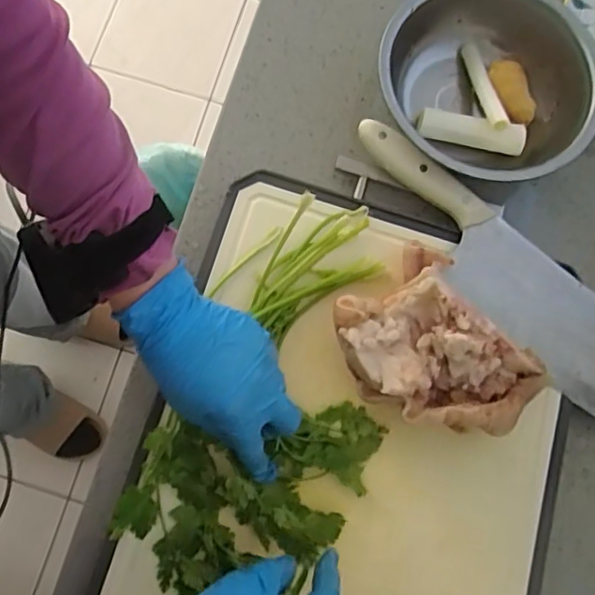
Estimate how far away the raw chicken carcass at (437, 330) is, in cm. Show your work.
Opposite edges: (375, 298), (497, 436)
True size: about 13.5 cm
Apparent size = sqrt((497 - 375)^2 + (436 - 298)^2) = 184 px
Focal length: about 580 px
Distance = focal length * true size / apparent size = 580 * 13.5 / 184 = 42.6 cm
